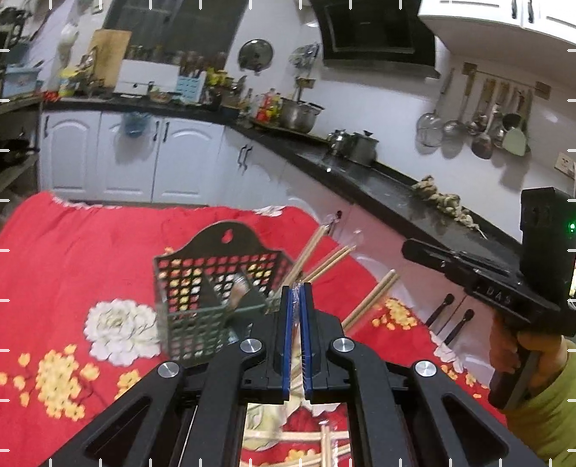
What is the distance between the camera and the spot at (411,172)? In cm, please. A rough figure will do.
approx. 112cm
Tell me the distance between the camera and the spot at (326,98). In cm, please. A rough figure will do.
approx. 161cm
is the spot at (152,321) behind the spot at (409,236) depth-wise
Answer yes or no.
no
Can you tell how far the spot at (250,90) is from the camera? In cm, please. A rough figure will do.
approx. 196cm
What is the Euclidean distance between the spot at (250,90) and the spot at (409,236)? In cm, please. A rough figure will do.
approx. 196cm
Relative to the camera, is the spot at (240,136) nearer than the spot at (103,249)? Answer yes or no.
no
